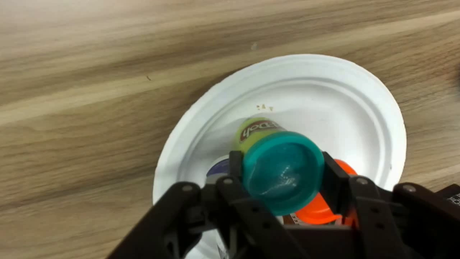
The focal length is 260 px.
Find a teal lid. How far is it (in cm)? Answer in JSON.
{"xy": [283, 160], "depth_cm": 15.7}
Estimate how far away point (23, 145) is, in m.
0.180
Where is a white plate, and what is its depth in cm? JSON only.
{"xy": [331, 101], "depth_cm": 21.1}
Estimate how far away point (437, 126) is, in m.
0.251
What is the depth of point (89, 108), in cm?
17.9
